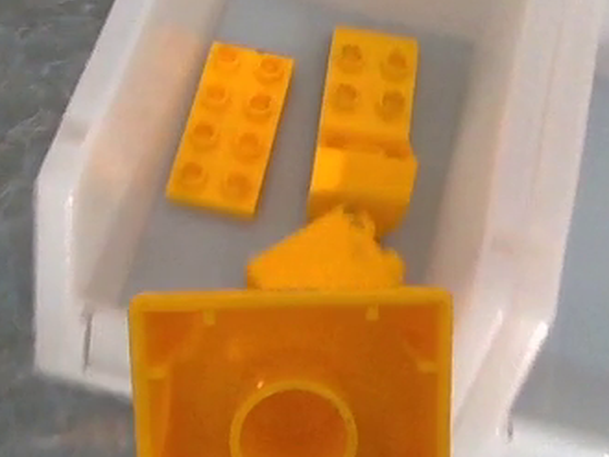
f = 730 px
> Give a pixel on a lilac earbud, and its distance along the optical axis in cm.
I can't see the lilac earbud here.
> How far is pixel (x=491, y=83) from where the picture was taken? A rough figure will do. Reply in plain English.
Seen from the camera, pixel (x=491, y=83) lies at a depth of 23 centimeters.
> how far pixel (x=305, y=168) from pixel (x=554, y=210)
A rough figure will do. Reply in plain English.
The straight-line distance between pixel (x=305, y=168) and pixel (x=554, y=210) is 11 centimeters.
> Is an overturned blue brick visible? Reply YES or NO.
NO.
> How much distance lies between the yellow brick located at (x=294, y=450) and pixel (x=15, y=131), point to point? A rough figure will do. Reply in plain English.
Between the yellow brick located at (x=294, y=450) and pixel (x=15, y=131), the distance is 23 centimeters.
